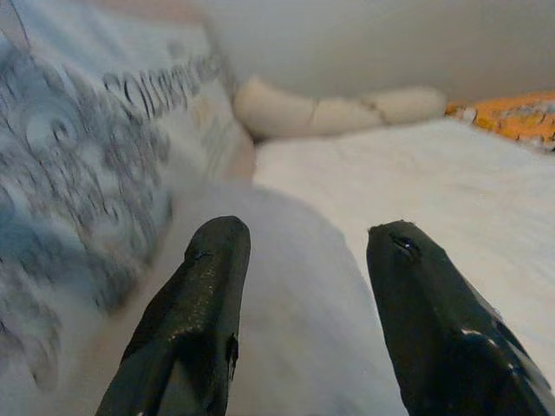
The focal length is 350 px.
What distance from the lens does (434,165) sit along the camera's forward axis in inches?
34.13

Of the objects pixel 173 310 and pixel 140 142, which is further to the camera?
pixel 140 142

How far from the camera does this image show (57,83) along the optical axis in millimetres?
292

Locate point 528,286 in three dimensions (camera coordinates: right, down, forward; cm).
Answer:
(32.4, 10.0, 46.6)

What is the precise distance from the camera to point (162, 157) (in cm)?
45.8

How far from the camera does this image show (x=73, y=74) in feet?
1.042

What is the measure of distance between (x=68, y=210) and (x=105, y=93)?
159 millimetres

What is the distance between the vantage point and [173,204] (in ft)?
1.490

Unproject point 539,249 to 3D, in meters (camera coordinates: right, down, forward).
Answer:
(0.389, 0.058, 0.534)

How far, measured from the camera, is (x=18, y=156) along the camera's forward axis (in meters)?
0.232

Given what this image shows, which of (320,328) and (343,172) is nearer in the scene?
(320,328)

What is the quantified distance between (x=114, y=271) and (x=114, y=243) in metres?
0.027

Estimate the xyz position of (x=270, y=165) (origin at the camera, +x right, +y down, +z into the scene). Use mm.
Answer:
(-29, -124, 991)

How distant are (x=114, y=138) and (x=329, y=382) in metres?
0.296

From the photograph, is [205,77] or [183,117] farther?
[205,77]

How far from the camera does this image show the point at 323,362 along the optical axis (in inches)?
9.10

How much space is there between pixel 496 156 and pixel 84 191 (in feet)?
2.986

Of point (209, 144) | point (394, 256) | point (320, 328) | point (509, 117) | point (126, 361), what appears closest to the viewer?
point (126, 361)

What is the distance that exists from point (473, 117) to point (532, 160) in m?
0.355

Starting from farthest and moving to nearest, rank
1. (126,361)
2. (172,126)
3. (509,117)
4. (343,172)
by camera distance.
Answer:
(509,117) → (343,172) → (172,126) → (126,361)

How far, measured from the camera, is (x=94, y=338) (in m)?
0.245

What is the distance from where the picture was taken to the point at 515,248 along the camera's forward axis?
21.37 inches
